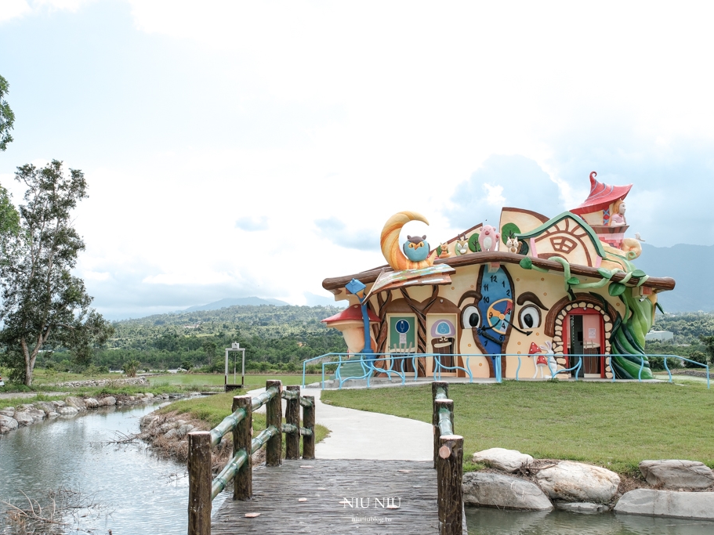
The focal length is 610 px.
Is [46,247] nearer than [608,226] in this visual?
No

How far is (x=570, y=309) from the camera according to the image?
18.4 m

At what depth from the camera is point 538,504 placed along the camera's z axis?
7523mm

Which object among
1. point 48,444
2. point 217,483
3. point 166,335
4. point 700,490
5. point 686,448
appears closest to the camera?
point 217,483

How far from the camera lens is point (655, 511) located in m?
7.35

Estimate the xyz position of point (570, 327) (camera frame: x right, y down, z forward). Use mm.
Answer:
(6506, 1843, 18419)

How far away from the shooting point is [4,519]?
26.8 ft

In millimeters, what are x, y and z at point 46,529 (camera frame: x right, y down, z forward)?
(-3890, 3294, 7741)

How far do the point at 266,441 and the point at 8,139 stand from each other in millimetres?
18754

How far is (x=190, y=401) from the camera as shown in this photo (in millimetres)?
17406

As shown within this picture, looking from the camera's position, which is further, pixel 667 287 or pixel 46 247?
pixel 46 247

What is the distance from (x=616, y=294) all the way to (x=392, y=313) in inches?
261

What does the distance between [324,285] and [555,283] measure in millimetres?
7025

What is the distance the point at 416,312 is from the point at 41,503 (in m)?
11.5

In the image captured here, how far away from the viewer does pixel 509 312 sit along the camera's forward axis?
1805 cm

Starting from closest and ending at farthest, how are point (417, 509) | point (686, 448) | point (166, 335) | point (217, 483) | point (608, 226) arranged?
point (217, 483), point (417, 509), point (686, 448), point (608, 226), point (166, 335)

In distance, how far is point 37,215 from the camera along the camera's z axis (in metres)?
24.2

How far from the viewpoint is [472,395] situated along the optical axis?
14.4 metres

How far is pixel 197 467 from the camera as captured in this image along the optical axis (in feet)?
13.5

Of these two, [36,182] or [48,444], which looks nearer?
[48,444]

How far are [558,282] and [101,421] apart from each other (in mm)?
14362

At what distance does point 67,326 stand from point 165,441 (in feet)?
44.4

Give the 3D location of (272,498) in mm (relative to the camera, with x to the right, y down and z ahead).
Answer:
(-772, 2115, 5592)
